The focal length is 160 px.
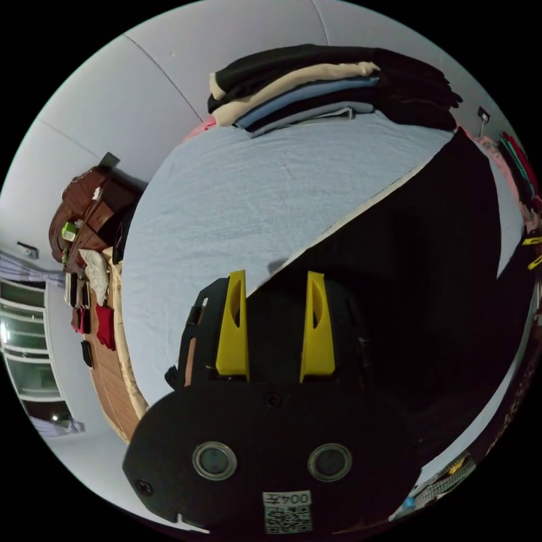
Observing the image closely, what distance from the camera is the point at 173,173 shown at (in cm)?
32.6

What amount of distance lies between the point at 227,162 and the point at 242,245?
20.5cm

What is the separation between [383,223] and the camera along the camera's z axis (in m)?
0.18

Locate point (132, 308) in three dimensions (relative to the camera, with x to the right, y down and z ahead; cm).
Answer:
(-35.1, 7.9, 29.6)

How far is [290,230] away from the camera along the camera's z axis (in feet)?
0.73

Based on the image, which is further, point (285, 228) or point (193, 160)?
point (193, 160)

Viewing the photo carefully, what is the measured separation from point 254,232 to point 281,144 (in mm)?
202

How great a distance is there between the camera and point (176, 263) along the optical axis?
0.27 meters

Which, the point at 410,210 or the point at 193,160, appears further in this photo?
the point at 193,160

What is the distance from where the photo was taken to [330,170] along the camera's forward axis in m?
0.22

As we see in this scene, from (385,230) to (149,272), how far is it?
1.468 feet

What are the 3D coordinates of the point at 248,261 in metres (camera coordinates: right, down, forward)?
(-0.038, -0.022, 0.231)

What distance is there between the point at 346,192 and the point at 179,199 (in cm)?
34.3

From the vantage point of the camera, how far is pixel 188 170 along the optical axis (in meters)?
0.31

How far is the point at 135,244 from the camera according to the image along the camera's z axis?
32.5 centimetres

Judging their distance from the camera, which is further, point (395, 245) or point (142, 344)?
point (142, 344)

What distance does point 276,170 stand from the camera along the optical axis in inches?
9.67

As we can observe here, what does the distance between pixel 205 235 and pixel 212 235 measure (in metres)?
0.01

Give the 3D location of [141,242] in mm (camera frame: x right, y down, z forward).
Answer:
(-341, -88, 317)

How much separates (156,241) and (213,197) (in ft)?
0.56

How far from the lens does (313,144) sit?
0.779 feet
